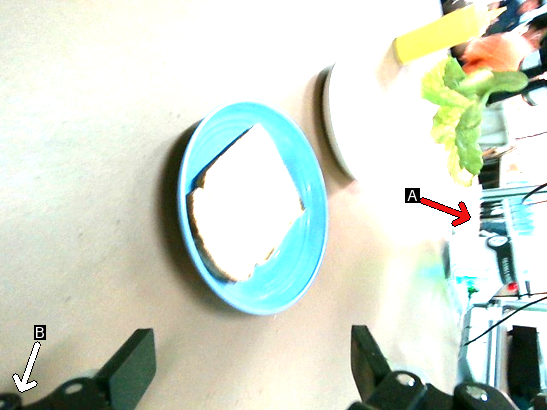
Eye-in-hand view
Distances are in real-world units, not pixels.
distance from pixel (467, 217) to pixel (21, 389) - 131.6cm
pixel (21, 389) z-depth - 17.8cm
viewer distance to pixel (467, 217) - 119.6cm
